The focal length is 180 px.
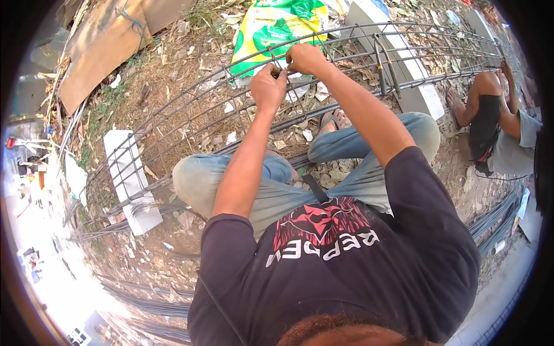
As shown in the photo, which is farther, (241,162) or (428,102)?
(428,102)

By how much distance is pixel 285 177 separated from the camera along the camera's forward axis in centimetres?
65.3

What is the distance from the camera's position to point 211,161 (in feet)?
1.276

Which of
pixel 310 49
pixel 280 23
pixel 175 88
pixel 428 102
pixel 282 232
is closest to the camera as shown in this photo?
pixel 282 232

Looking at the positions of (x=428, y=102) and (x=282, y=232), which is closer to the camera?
(x=282, y=232)

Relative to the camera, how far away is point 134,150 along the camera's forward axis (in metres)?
0.818

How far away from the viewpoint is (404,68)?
0.453 meters

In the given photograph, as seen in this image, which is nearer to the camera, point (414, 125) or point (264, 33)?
point (414, 125)

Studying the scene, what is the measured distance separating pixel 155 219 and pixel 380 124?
1.030 metres

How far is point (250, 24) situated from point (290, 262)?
89.3 cm

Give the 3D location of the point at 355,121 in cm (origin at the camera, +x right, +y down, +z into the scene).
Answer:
(15.2, -9.5, 30.9)

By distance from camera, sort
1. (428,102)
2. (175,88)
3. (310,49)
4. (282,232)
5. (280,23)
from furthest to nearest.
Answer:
1. (175,88)
2. (280,23)
3. (428,102)
4. (310,49)
5. (282,232)

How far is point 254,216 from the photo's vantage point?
424mm

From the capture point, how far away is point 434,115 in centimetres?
46.0

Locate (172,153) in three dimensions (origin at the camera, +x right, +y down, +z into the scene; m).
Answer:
(-0.533, -0.087, 0.798)

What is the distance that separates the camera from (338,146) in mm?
593

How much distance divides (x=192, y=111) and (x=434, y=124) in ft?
3.063

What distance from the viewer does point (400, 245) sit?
0.160m

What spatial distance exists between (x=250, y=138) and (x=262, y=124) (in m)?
0.040

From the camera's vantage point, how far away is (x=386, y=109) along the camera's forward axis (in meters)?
0.250

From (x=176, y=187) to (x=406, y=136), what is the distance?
47.4cm

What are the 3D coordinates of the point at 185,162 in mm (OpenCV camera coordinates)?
(-200, -18, 355)

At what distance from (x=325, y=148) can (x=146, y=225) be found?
93.6 centimetres
